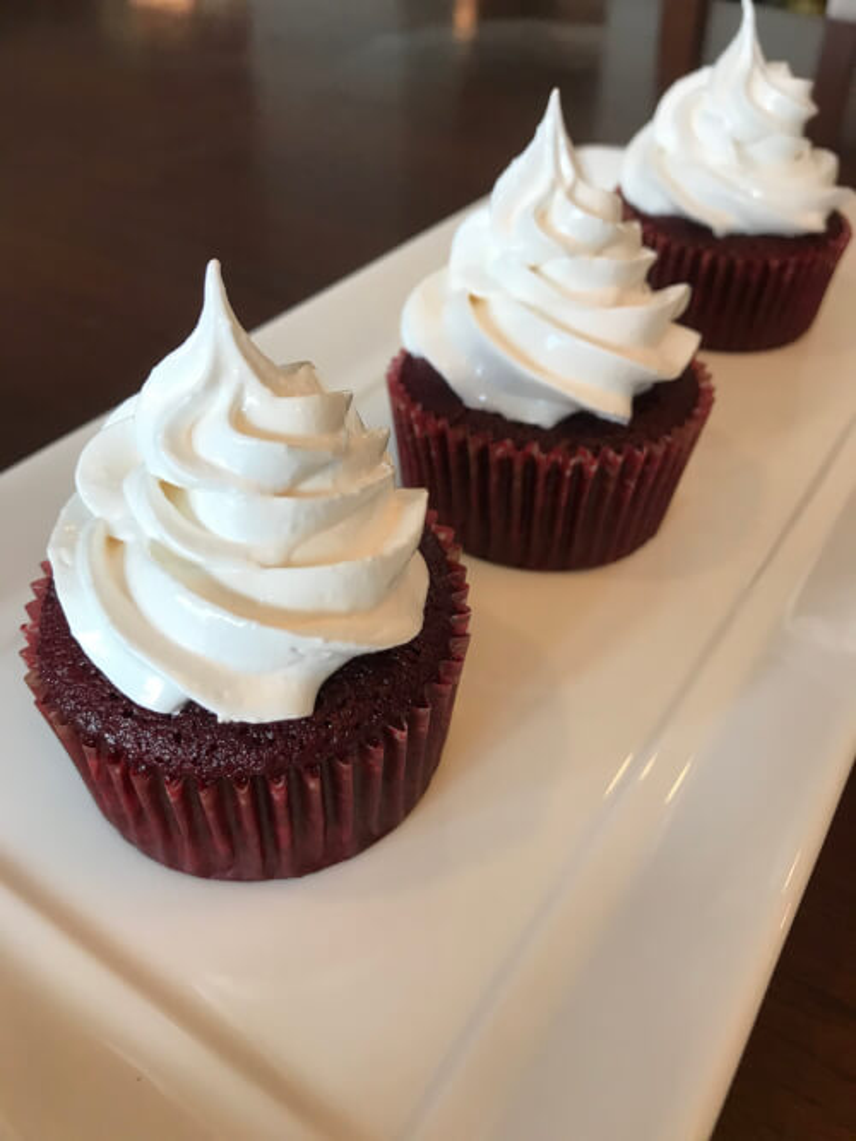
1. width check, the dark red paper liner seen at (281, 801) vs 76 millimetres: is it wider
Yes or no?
no
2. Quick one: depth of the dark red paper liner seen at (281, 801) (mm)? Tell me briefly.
About 241 millimetres.
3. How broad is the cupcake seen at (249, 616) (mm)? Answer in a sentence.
It measures about 65 millimetres.
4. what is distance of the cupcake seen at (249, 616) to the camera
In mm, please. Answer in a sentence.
I'd say 232 millimetres.
